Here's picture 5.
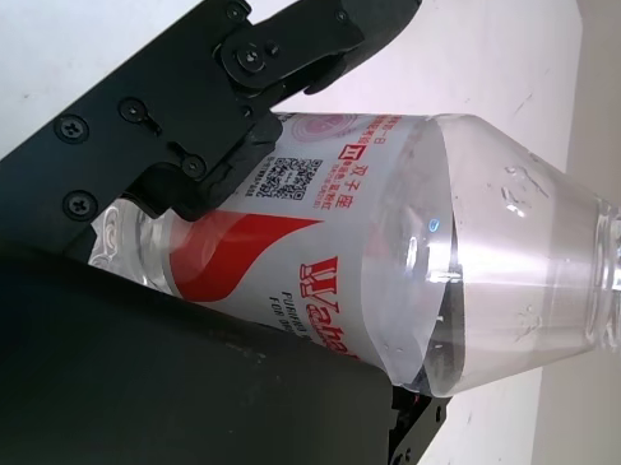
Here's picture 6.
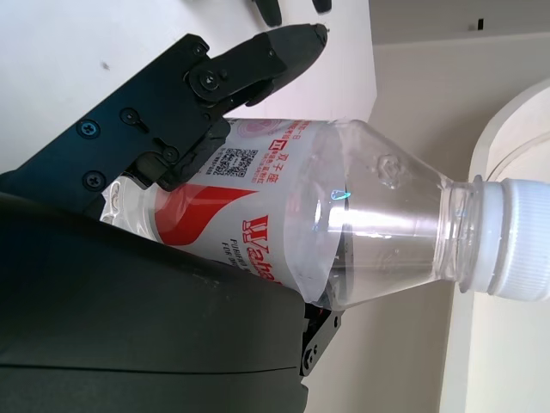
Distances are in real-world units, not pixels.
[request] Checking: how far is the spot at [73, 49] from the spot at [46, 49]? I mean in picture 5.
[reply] 0.9 cm
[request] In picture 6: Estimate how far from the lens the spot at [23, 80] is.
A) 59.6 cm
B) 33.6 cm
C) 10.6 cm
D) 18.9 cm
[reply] D
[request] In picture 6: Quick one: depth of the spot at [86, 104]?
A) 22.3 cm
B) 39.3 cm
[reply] A
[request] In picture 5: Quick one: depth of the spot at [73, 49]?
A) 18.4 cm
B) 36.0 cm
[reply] A
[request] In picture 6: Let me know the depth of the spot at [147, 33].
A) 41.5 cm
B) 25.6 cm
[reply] B
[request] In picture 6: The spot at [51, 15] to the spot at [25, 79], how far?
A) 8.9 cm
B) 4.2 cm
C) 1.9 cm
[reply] B
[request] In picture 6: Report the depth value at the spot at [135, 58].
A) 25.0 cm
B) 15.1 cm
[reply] A
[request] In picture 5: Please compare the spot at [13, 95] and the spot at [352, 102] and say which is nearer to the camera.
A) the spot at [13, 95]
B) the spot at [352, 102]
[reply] A
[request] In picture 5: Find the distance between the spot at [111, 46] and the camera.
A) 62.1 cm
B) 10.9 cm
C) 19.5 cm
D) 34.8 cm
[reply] C
